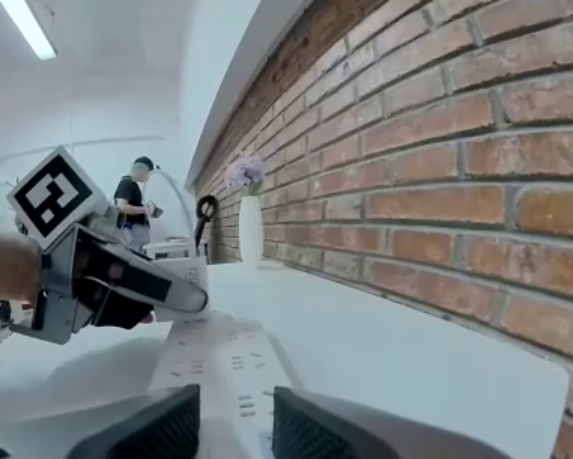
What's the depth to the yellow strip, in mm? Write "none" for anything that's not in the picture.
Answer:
none
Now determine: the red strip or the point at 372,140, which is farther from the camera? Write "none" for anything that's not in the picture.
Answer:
none
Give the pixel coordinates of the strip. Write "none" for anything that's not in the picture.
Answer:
224,373
